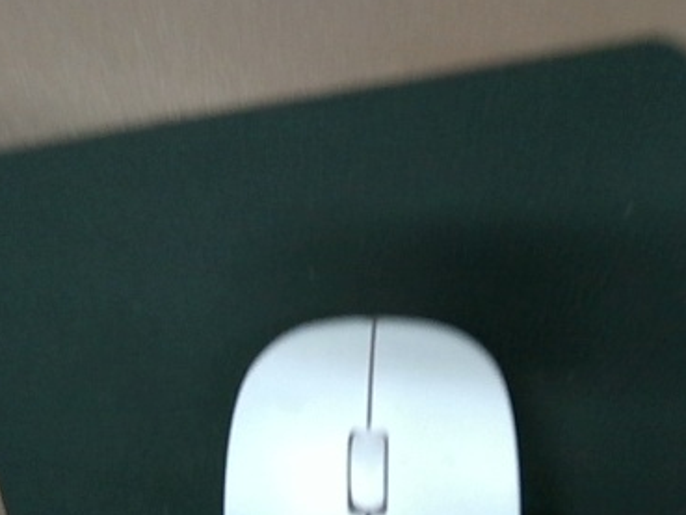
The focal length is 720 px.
- Please report the distance between the lens and the black mat near (73, 298).
- 161 mm.
- What's the as-the-crow-flies distance from the black mat near (73, 298) to the spot at (582, 116)?
- 113 mm.
- What is the distance between the camera and the spot at (515, 406)?
- 147 mm.
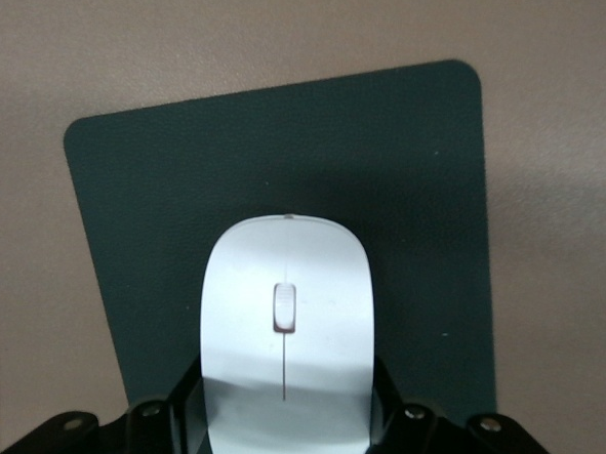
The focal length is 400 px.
- Please report the distance between the lens and the small shiny white oval mouse near (284, 335).
- 122 mm.
- What's the as-the-crow-flies distance from the spot at (156, 253) to the small shiny white oval mouse near (284, 335)?
- 73 mm.
- What is the distance between the camera and the flat black mat near (414, 193)?
- 152 mm.
